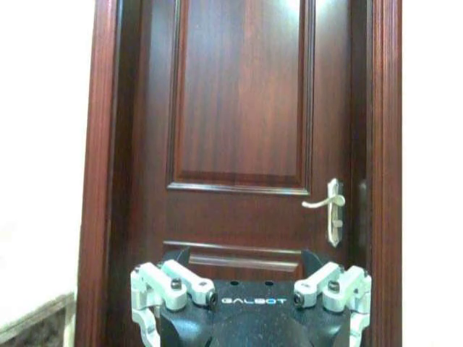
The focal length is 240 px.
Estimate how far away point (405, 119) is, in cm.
60.8
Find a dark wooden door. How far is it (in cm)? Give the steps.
Location: (242, 122)
Endpoints: (130, 172), (350, 172)
Size in pixels = 350 - 130 = 220 px
Real size ≈ 67.8 cm
Distance from the camera = focal length * real size / size in pixels = 240 * 67.8 / 220 = 74.0 cm
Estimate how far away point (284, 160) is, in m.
0.723
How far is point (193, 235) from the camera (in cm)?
73.0
